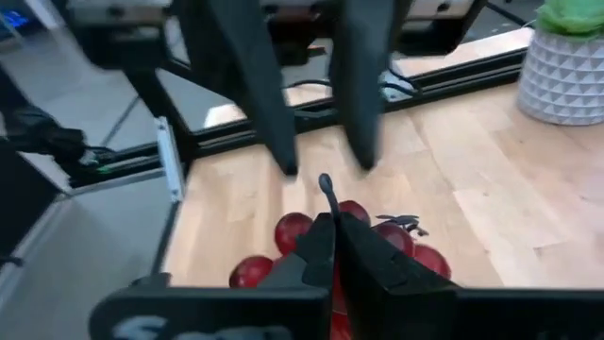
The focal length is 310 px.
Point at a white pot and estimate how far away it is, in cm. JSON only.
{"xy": [561, 93], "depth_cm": 41.2}
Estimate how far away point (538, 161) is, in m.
0.41
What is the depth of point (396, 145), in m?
0.50
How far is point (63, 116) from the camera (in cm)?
320.0
